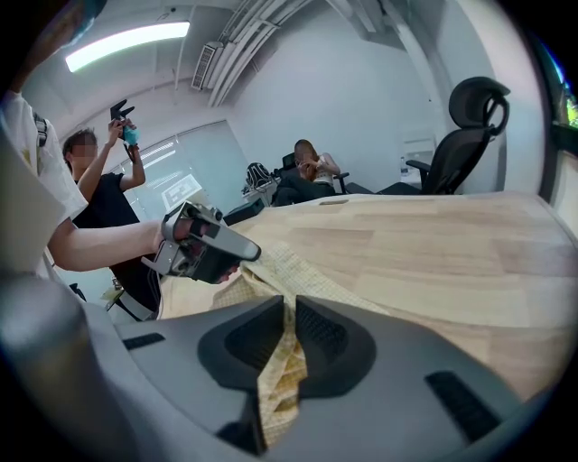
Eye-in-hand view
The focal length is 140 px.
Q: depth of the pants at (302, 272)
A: 23 cm or so.
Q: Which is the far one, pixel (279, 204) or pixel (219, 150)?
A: I think pixel (219, 150).
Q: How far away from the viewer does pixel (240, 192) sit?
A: Depth: 262 cm.
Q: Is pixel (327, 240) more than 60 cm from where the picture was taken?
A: no
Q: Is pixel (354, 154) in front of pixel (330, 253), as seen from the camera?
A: no
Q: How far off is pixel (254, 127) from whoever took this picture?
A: It's roughly 211 cm from the lens.
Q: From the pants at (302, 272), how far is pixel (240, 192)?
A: It comes to 271 cm.
